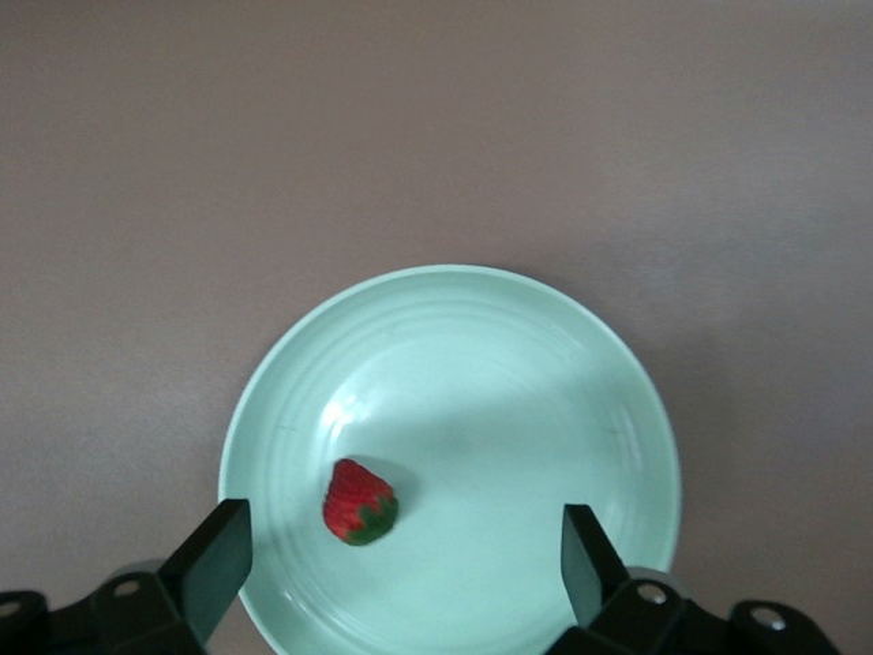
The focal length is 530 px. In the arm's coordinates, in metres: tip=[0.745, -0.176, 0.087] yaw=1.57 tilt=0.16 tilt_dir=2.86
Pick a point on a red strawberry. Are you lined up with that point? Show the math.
Red strawberry: pixel (359, 512)
Where the gripper would land: (412, 477)
Gap right in the image ~ -0.022 m
Gap up in the image ~ -0.008 m
Image right, in the arm's axes = (cos(yaw), sin(yaw)) = (cos(1.57), sin(1.57)) = (0.001, 1.000)
Image up, in the arm's axes = (-sin(yaw), cos(yaw)) = (-1.000, 0.001)
Move = gap right * image right + gap up * image up = -0.022 * (0.001, 1.000) + (-0.008) * (-1.000, 0.001) = (0.008, -0.022) m
New position = tip + move = (0.745, -0.176) + (0.008, -0.022) = (0.753, -0.198) m
Distance to move = sqrt(0.008**2 + (-0.022)**2) = 0.023 m
Lined up (within 0.02 m)? 0.023 >= 0.02, so no
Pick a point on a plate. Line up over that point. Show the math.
Plate: pixel (468, 382)
Where the gripper would land: (412, 477)
Gap right in the image ~ 0.027 m
Gap up in the image ~ 0.044 m
Image right, in the arm's axes = (cos(yaw), sin(yaw)) = (cos(1.57), sin(1.57)) = (0.001, 1.000)
Image up, in the arm's axes = (-sin(yaw), cos(yaw)) = (-1.000, 0.001)
Move = gap right * image right + gap up * image up = 0.027 * (0.001, 1.000) + 0.044 * (-1.000, 0.001) = (-0.044, 0.027) m
New position = tip + move = (0.745, -0.176) + (-0.044, 0.027) = (0.701, -0.149) m
Distance to move = sqrt((-0.044)**2 + 0.027**2) = 0.052 m
Lined up before the move (within 0.02 m)? 0.052 >= 0.02, so no
